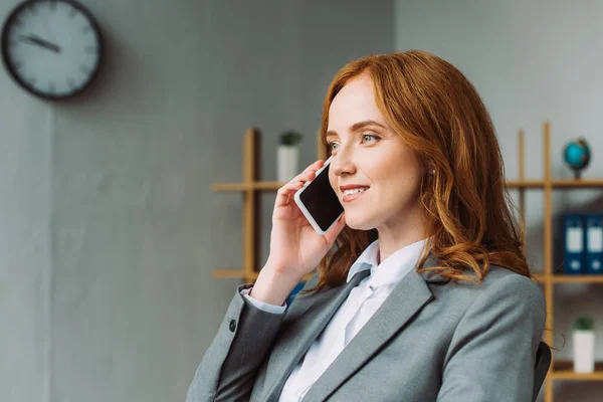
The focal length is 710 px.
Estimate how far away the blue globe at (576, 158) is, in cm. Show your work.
Edge pixels: (578, 138), (577, 178)
Actual span ~ 20.2 cm
Span in pixels = sqrt((578 - 577)**2 + (178 - 138)**2) = 40 px
Depth = focal length * actual span / span in pixels = 710 * 20.2 / 40 = 358.6 cm
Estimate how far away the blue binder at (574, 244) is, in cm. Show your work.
Edge pixels: (573, 213), (573, 274)
Actual span ~ 29.9 cm
Span in pixels = 274 - 213 = 61 px
Depth = focal length * actual span / span in pixels = 710 * 29.9 / 61 = 348.0 cm
